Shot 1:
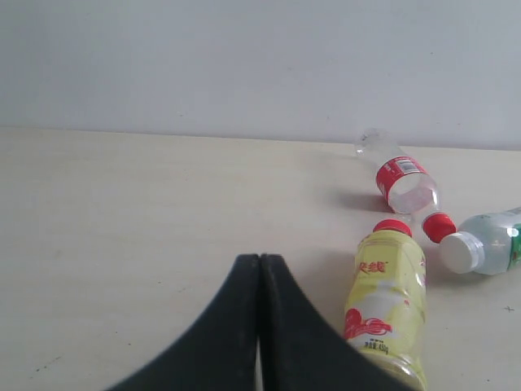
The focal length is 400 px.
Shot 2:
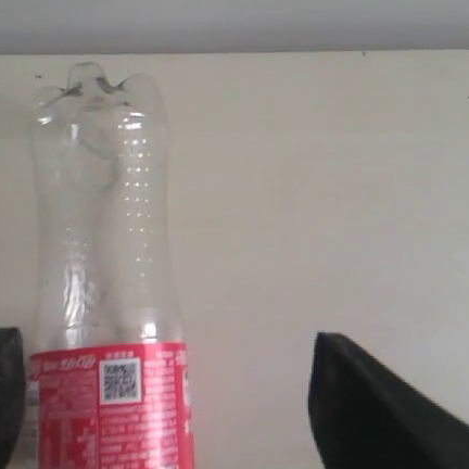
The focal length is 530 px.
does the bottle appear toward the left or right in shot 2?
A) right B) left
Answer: B
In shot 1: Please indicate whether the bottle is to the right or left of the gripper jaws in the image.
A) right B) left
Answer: A
